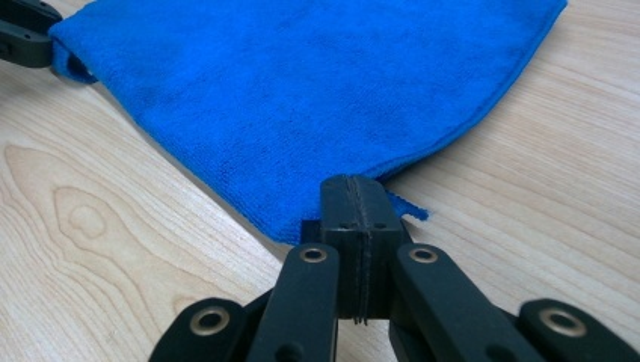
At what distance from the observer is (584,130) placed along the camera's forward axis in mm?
158

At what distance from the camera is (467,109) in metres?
0.17

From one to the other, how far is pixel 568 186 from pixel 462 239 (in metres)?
0.06

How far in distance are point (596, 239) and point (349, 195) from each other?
0.11 metres

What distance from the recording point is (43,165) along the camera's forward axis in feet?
0.59

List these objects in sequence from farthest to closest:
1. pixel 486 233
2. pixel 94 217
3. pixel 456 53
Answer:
pixel 456 53, pixel 94 217, pixel 486 233

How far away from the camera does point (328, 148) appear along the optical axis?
0.16 metres

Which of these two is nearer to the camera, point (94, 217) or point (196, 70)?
point (94, 217)

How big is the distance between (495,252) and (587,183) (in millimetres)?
56

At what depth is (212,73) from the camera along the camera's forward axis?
7.84 inches

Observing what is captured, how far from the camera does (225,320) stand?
5.5cm

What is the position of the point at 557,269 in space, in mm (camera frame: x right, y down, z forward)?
(92, 34, 125)

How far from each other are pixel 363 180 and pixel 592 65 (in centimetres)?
16.7

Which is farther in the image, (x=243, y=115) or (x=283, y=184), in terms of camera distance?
(x=243, y=115)

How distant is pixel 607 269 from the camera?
12.3cm

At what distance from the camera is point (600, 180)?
14.3cm

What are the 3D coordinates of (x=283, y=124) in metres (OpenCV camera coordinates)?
(-0.019, -0.029, 0.171)
